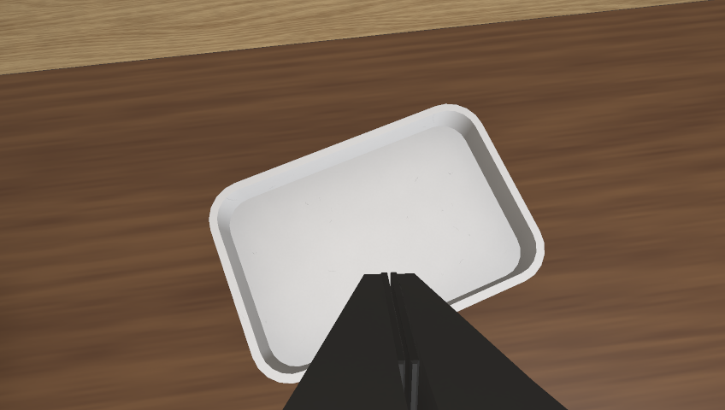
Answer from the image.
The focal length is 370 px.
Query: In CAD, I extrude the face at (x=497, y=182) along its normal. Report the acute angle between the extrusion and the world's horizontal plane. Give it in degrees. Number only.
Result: 0
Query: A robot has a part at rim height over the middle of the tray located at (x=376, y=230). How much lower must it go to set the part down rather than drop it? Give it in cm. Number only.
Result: 1.6
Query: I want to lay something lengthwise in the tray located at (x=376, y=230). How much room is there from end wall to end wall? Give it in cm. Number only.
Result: 12.1
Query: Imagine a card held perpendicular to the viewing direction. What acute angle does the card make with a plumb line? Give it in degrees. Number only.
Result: 76
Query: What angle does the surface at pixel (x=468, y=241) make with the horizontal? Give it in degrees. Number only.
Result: 0
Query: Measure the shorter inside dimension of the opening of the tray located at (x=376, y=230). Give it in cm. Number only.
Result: 7.8
